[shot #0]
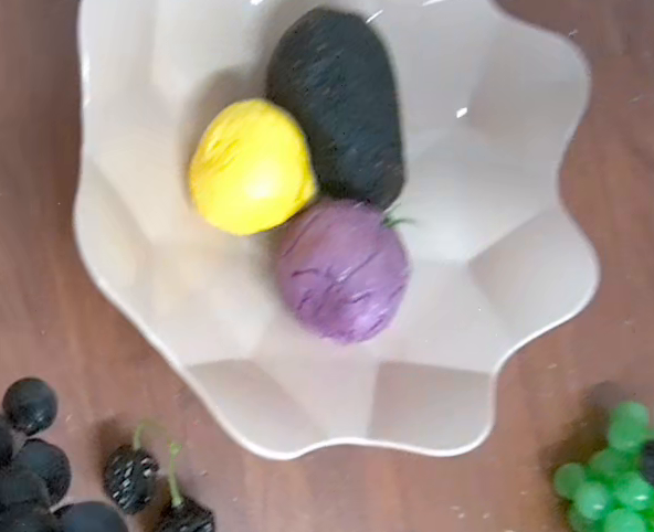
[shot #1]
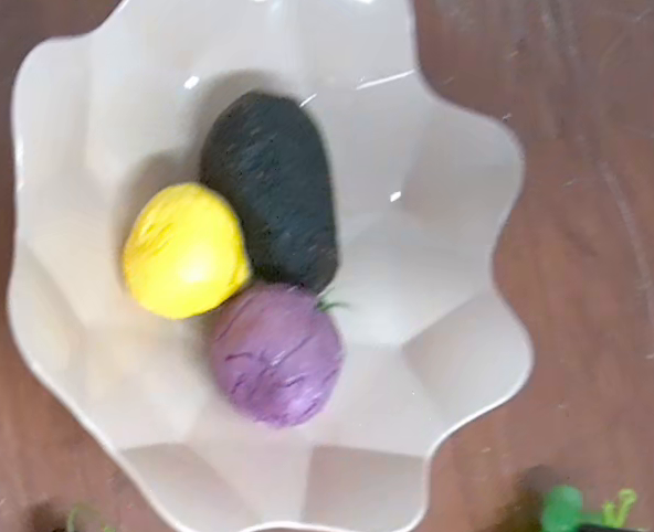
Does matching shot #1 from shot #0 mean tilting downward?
no

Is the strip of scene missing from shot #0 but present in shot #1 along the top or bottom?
top

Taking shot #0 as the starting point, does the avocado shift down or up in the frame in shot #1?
down

